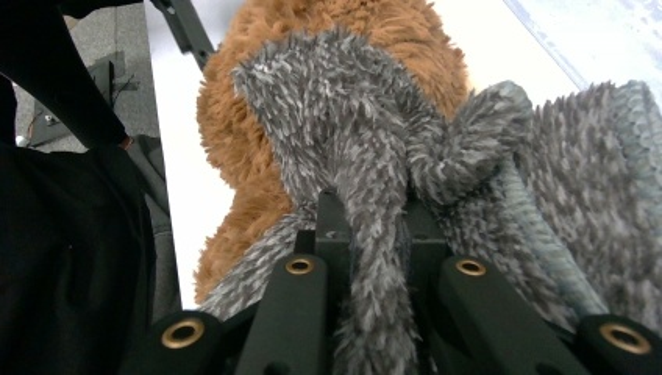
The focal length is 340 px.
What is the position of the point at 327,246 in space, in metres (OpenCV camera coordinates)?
(-0.001, 0.013, 0.077)

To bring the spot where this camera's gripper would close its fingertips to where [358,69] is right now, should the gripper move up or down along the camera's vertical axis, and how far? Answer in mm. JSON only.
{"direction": "up", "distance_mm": 46}

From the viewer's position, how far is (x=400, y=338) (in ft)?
0.229

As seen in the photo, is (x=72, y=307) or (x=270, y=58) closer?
(x=270, y=58)

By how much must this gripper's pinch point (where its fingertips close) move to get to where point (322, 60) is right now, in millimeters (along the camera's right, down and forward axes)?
(-12, -51, 1)

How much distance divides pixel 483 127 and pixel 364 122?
0.032 metres

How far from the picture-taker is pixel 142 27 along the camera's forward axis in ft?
4.618

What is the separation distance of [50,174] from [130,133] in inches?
38.75

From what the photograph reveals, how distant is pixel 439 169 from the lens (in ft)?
0.300

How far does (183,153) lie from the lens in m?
0.254

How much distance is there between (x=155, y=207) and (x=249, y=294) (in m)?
0.299

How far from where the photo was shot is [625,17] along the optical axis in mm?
244

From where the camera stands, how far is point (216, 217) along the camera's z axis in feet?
0.747

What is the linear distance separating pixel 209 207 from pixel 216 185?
16 millimetres

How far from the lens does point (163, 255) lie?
0.313 metres

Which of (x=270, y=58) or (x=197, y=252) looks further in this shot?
(x=197, y=252)

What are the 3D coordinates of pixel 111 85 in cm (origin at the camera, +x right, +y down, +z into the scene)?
(-83.7, -39.6, 128.8)

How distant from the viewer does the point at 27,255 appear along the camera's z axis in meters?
0.241

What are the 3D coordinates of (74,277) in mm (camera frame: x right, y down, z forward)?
(-197, 68, 258)

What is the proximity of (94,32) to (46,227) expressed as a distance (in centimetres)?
159.4

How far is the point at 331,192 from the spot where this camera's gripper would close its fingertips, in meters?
0.017

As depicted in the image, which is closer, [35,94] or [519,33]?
[519,33]

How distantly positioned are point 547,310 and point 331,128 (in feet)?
0.237

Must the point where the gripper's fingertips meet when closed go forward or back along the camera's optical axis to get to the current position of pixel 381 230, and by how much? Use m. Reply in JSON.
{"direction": "back", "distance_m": 0.031}

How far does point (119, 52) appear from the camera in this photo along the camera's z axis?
1.367m

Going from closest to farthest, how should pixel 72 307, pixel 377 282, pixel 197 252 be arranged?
pixel 377 282 < pixel 197 252 < pixel 72 307

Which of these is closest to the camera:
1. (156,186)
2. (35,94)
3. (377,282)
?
(377,282)
